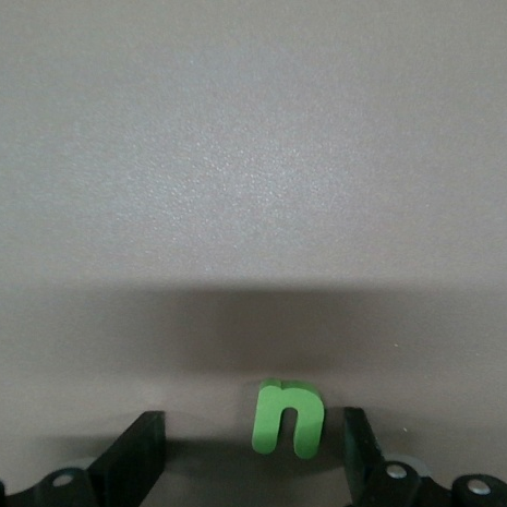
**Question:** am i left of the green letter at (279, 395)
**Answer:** yep

